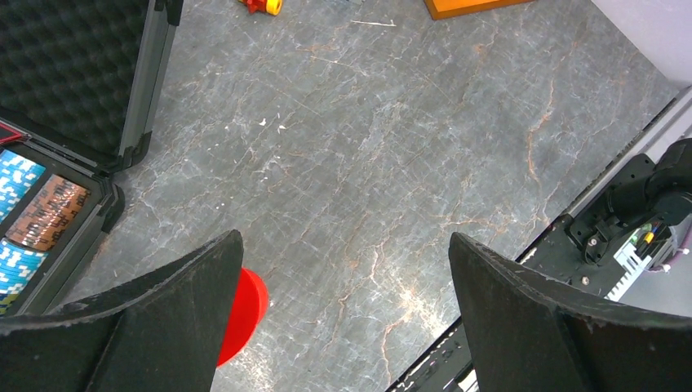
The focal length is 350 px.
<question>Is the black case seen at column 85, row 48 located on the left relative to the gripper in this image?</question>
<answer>Yes</answer>
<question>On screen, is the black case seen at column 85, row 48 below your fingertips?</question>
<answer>No.</answer>
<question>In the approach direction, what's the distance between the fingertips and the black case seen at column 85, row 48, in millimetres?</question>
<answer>I'd say 245 millimetres.</answer>
